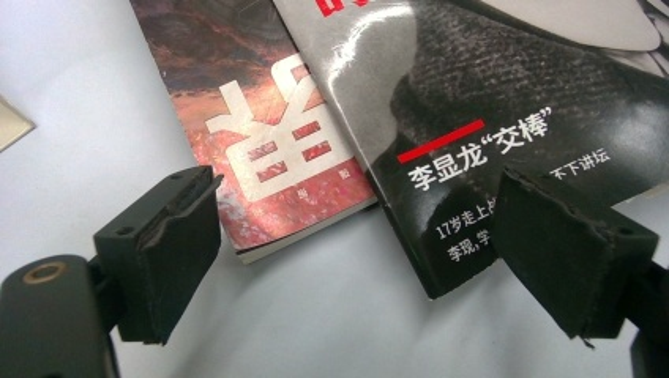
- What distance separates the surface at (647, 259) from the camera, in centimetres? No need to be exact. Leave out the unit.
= 6
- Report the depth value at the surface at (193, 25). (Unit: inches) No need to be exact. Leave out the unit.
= 5
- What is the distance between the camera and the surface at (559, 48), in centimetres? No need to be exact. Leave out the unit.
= 11
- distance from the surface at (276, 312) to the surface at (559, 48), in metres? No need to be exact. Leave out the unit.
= 0.12
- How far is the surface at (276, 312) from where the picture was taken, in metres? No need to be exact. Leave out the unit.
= 0.10
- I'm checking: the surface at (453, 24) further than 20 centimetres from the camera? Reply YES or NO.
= NO
